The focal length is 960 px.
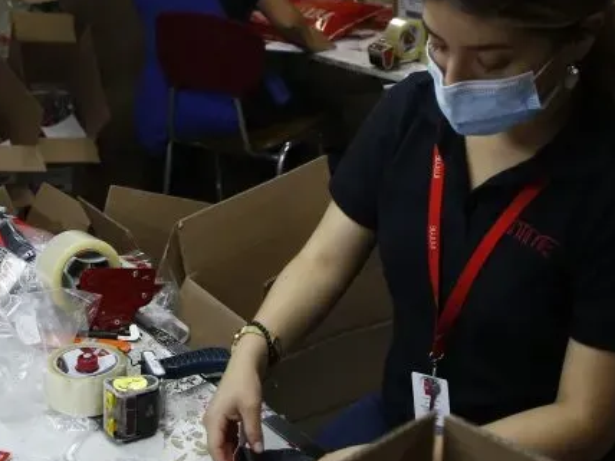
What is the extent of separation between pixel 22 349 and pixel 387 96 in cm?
65

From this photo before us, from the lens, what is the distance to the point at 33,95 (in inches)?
123

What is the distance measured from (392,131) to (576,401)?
44cm

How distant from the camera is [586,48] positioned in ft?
3.84

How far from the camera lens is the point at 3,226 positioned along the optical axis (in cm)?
167

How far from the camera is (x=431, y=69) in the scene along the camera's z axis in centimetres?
123

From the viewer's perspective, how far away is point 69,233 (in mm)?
1472

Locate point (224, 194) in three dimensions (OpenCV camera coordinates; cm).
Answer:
(-31, -13, 354)

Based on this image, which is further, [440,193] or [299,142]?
[299,142]

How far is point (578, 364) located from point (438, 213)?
257mm

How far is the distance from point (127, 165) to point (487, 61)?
8.74ft

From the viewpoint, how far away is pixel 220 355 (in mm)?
1334

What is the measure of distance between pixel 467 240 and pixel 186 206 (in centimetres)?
86

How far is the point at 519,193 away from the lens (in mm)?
1224

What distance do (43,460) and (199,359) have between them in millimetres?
267

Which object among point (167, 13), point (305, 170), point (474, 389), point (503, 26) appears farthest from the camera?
point (167, 13)

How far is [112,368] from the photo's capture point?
4.05 ft

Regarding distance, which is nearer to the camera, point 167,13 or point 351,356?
point 351,356

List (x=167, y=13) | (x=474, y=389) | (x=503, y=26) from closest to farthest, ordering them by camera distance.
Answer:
(x=503, y=26) < (x=474, y=389) < (x=167, y=13)

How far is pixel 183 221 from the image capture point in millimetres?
1537

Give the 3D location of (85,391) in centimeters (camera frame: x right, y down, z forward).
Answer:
(-28, 20, 121)

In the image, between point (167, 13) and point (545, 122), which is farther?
point (167, 13)

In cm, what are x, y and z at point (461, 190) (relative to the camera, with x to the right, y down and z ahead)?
(20, -5, 128)
